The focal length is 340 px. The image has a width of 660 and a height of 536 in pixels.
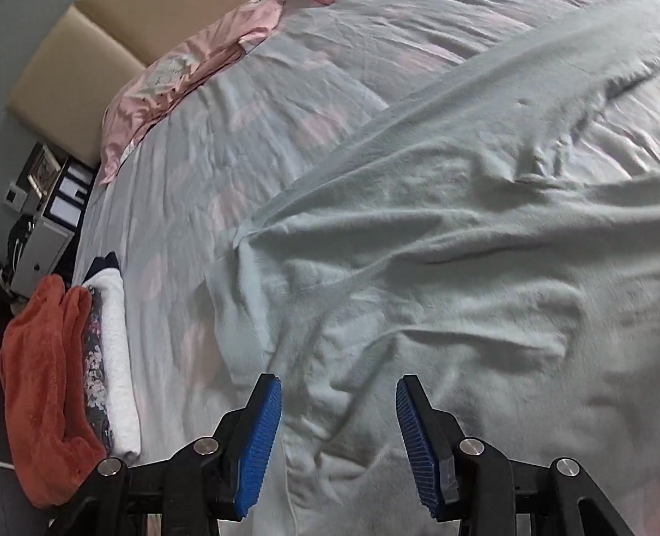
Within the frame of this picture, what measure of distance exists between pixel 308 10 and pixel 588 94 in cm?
67.5

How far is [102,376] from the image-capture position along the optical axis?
1.072 ft

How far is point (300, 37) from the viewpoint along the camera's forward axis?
54.6 cm

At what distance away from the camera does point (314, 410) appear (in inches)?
8.24

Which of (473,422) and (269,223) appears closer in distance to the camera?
(473,422)

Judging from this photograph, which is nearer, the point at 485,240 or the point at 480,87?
the point at 485,240

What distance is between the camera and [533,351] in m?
0.163

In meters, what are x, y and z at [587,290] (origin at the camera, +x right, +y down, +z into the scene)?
(0.156, 0.010, 0.159)

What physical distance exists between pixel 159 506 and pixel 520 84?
1.238 feet

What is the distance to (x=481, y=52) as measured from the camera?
0.294 meters

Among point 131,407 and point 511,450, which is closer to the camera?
point 511,450

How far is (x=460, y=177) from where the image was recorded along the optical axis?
237mm

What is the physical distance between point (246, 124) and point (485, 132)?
0.350m

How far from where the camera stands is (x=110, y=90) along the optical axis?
2.880 feet

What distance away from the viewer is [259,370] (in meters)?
0.248

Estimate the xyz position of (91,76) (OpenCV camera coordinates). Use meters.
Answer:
(-0.824, -0.687, 0.801)

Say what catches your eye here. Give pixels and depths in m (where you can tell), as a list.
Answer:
- nightstand (48, 232)
- white folded cloth (116, 341): 0.376 m
- beige headboard (130, 19)
- pale green garment (447, 275): 0.210 m
- orange towel (43, 379)

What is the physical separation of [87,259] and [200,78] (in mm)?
517
